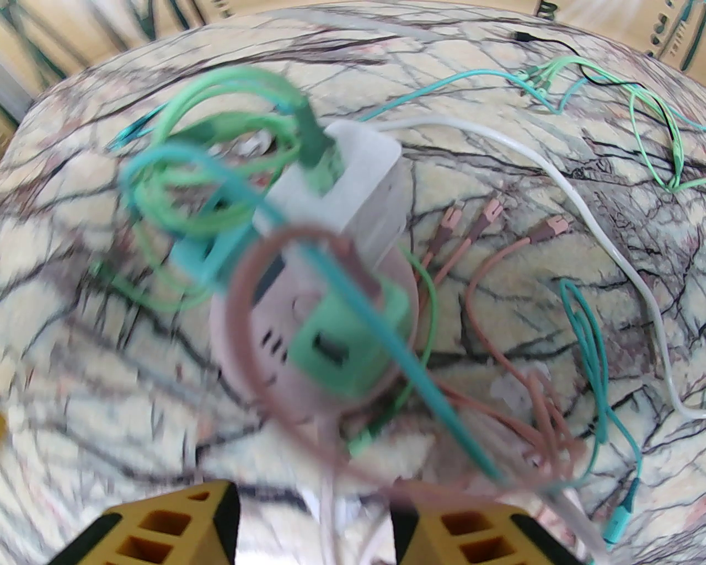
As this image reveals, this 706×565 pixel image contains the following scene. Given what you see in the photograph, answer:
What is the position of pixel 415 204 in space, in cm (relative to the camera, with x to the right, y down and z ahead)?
(5.6, -4.8, 21.0)

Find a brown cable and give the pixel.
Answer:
(234, 293)

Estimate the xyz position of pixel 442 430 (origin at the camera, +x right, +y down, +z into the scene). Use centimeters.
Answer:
(6.2, 7.2, 16.9)

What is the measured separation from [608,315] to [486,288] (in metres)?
0.086

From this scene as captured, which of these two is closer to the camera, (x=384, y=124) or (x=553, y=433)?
(x=553, y=433)

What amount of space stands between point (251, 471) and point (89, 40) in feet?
1.803

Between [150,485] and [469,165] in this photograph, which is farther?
[469,165]

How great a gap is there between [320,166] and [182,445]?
0.168 metres

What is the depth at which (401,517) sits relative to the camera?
7.6 cm

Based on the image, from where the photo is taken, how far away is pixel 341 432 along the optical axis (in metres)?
0.177

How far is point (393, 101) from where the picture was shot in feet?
0.784

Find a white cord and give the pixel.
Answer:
[584, 213]

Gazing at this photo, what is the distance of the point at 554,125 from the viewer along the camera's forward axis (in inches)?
8.37

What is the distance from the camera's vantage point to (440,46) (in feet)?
0.837

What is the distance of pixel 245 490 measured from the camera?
174 mm

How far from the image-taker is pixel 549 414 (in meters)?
0.159

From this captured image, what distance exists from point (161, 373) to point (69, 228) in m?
0.165

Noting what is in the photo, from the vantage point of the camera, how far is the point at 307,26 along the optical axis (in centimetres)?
29.0

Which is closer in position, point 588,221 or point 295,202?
point 295,202
